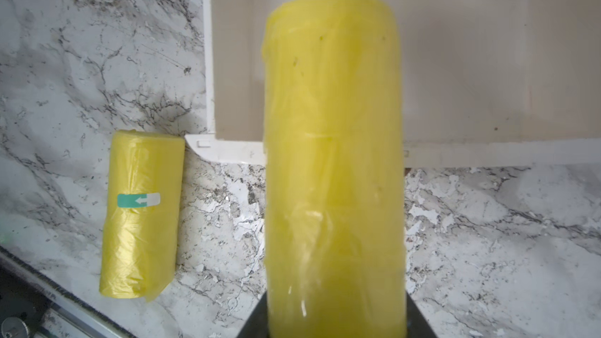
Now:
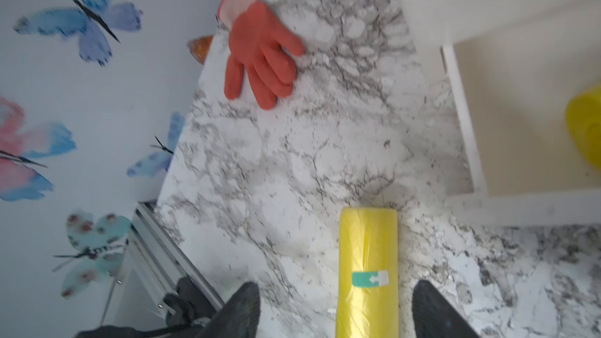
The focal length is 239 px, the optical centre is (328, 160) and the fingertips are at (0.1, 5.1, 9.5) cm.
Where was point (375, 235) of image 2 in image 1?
[146, 161]
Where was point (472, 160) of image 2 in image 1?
[209, 106]
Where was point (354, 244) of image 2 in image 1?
[122, 168]
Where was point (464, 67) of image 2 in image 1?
[219, 12]
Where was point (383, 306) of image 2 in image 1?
[151, 223]
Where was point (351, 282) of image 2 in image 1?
[116, 203]
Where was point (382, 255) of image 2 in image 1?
[153, 179]
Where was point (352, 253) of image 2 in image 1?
[119, 176]
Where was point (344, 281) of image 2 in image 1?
[111, 202]
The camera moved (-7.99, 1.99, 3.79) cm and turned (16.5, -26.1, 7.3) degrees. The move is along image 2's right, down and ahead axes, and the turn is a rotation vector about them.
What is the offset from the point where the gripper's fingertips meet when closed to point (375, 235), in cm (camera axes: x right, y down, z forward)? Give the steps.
In image 1: (146, 161)
Lens distortion: small
Corrected for the turn = (146, 161) rotated by (-16.5, 26.1, -7.3) degrees = (282, 239)
Shift in x = 282 - 375 = -93 px
Pixels from centre = 282 - 328 = -46 px
Depth = (focal length * move right - pixels from centre * move ahead) / shift = (239 * (-7.99) - (-46) * 3.79) / (-93) = (-1909.61 - (-174.34)) / (-93) = -1735.27 / (-93) = 18.7 cm
Right of the camera: about 3.7 cm
Down from the camera: about 5.5 cm
From the fingertips = (right, down, depth) - fingertips = (3.7, 5.5, 18.7) - (0.1, 5.1, 9.5) = (3.6, 0.4, 9.2) cm
If I closed now, would that point be between the fingertips? no
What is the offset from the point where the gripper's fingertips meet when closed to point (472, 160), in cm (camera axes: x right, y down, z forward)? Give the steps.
In image 1: (209, 106)
Lens distortion: small
Corrected for the turn = (209, 106) rotated by (-16.5, 26.1, -7.3) degrees = (327, 186)
Shift in x = 327 - 472 = -145 px
Pixels from centre = 327 - 328 = -1 px
Depth = (focal length * move right - pixels from centre * move ahead) / shift = (239 * (-7.99) - (-1) * 3.79) / (-145) = (-1909.61 - (-3.79)) / (-145) = -1905.82 / (-145) = 13.1 cm
Right of the camera = (x - centre x) * depth / focal length = (472 - 328) * 13.1 / 239 = 7.9 cm
Down from the camera = (y - centre y) * depth / focal length = (160 - 160) * 13.1 / 239 = 0.0 cm
From the fingertips = (right, down, depth) - fingertips = (7.9, 0.0, 13.1) - (0.1, 5.1, 9.5) = (7.8, -5.1, 3.6) cm
If I closed now, would that point be between the fingertips? no
